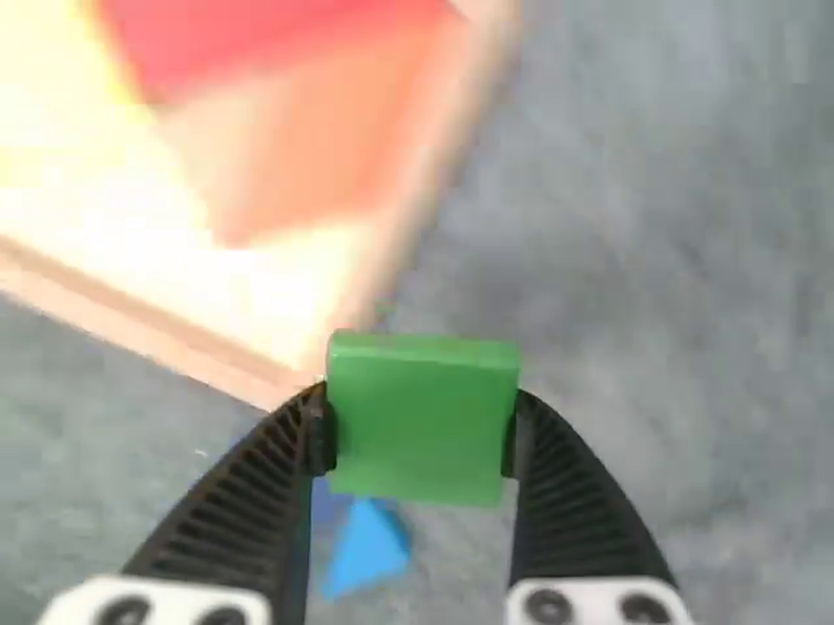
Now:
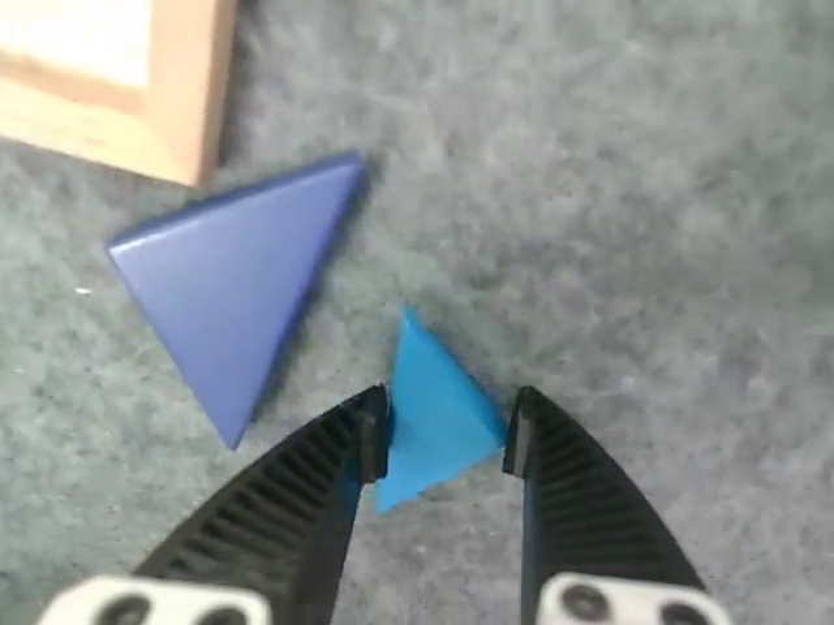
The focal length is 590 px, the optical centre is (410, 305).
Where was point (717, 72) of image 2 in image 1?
[589, 408]
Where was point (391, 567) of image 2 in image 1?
out of view
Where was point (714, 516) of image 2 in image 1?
out of view
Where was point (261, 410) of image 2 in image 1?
hidden
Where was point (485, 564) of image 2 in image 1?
out of view
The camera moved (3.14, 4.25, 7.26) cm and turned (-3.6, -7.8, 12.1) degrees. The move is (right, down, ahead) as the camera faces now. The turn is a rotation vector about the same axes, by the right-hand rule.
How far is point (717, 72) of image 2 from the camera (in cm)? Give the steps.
Match in image 1: (589, 408)
Lens distortion: small
Corrected for the turn = (589, 408) rotated by (3.6, 7.8, -12.1) degrees = (694, 325)
Parallax in y = 325 - 72 = 253 px
Pixels from centre = 325 - 305 = 20 px
Depth = (focal length × move down - pixels from centre × move ahead) / parallax = (590 × 4.25 - 20 × 7.26) / 253 = (2507.5 - 145.2) / 253 = 2362.3 / 253 = 9.3 cm
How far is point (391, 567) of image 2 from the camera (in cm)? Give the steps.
Match in image 1: out of view, so can't triangulate
Depth ≈ 14.8 cm
